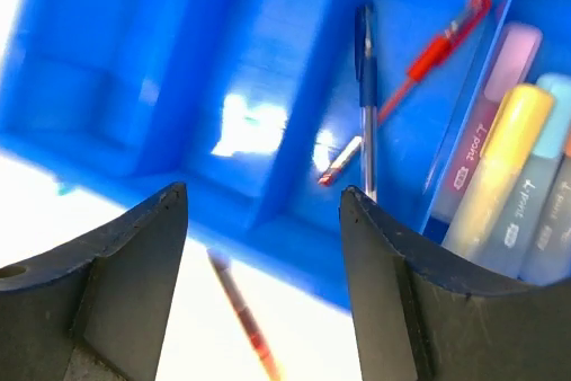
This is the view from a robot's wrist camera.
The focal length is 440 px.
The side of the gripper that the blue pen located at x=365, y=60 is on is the right.
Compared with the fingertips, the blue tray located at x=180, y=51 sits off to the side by 0.054m left.
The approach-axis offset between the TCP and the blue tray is 0.129m.
